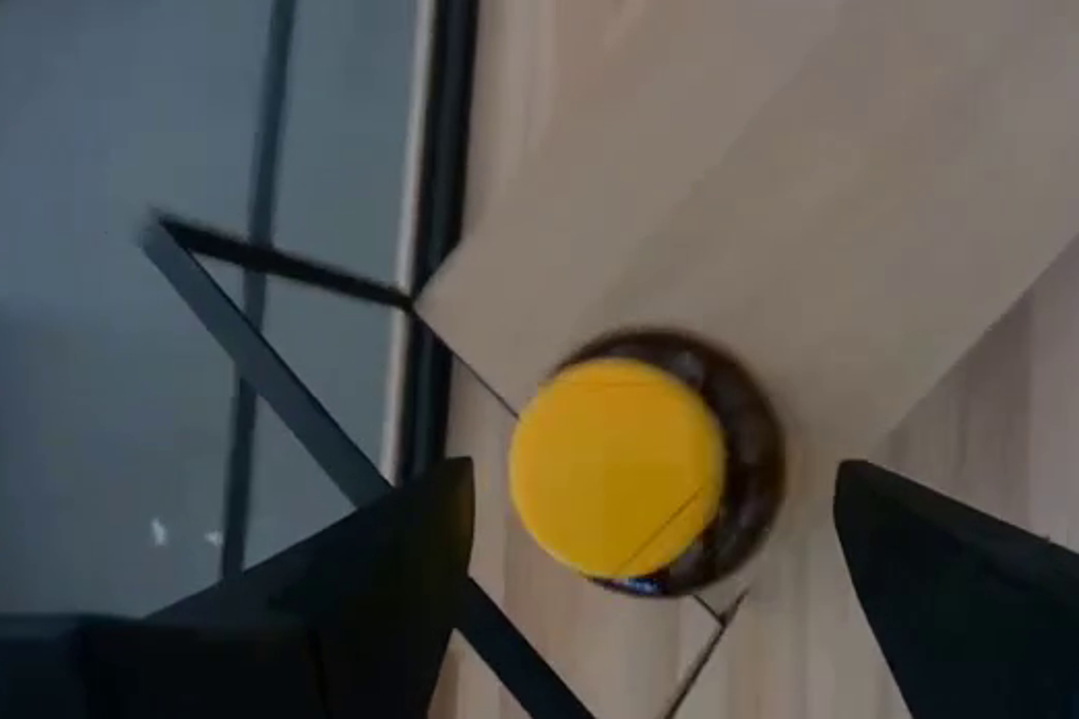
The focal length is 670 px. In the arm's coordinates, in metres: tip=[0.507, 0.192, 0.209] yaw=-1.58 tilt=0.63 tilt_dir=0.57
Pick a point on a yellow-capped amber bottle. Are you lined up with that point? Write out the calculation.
Yellow-capped amber bottle: at (635, 463)
Spot straight below the gripper: (709, 493)
Gap right in the image ≈ -0.014 m
Gap up in the image ≈ 0.006 m
Image right, in the arm's axes = (cos(yaw), sin(yaw)) = (cos(-1.58), sin(-1.58)) = (-0.009, -1.000)
Image up, in the arm's axes = (-sin(yaw), cos(yaw)) = (1.000, -0.009)
Move = gap right · image right + gap up · image up = -0.014 · (-0.009, -1.000) + 0.006 · (1.000, -0.009) = (0.006, 0.014) m
New position = tip + move = (0.507, 0.192) + (0.006, 0.014) = (0.513, 0.206) m
Length of the move = √(0.006² + 0.014²) = 0.015 m
Lined up (within 0.02 m)? 0.015 < 0.02, so yes
